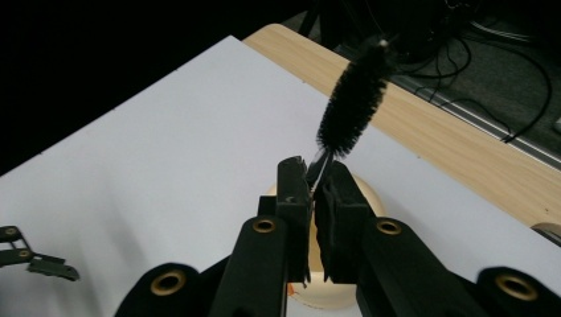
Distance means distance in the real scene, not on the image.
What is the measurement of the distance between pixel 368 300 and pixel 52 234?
439 millimetres

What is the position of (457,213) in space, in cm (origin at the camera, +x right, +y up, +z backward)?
(18.4, -5.7, -29.7)

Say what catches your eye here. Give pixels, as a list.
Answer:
- cup [369, 198]

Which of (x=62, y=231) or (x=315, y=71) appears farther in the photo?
(x=315, y=71)

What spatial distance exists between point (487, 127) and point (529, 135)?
5.74 inches

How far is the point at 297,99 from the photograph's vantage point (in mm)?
414

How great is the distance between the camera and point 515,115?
119.5 cm

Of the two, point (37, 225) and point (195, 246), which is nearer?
point (195, 246)

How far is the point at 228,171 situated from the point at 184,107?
5.91 inches

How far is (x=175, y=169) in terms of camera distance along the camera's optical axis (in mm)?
387

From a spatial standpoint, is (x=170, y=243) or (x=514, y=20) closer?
(x=170, y=243)

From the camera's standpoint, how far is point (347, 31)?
138.6 cm

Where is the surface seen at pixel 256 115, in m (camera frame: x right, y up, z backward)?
(-0.034, 0.061, -0.412)

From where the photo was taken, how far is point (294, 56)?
50.7 centimetres

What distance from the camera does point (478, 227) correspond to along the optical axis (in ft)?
0.939

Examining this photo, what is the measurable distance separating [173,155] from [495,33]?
5.603 ft

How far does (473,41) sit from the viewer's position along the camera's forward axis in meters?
1.459

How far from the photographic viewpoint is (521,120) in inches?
46.33
